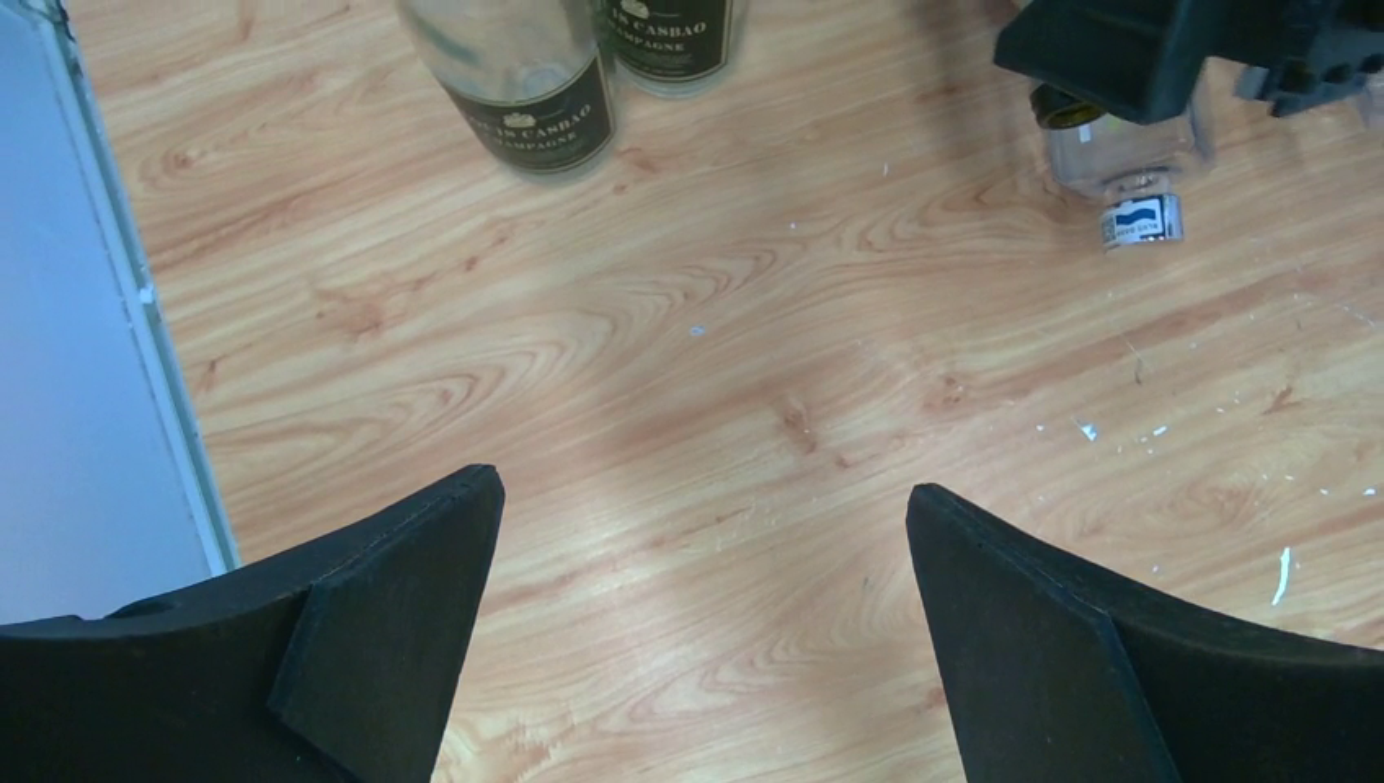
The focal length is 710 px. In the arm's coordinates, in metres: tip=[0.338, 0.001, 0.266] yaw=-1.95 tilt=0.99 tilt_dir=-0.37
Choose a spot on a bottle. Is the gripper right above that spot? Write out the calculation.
Bottle: at (511, 53)
Spot straight below the gripper: (709, 484)
Offset right in the picture ≈ -0.079 m
Offset up in the picture ≈ 0.164 m
Picture right, in the arm's axes = (cos(yaw), sin(yaw)) = (cos(-1.95), sin(-1.95)) = (-0.370, -0.929)
Picture up, in the arm's axes = (-sin(yaw), cos(yaw)) = (0.929, -0.370)
Move = offset right × picture right + offset up × picture up = -0.079 × (-0.370, -0.929) + 0.164 × (0.929, -0.370) = (0.182, 0.013) m
Target = tip + move = (0.338, 0.001) + (0.182, 0.013) = (0.520, 0.014) m
Length of the move = √(0.182² + 0.013²) = 0.182 m
Lined up (within 0.02 m)? 0.182 ≥ 0.02, so no
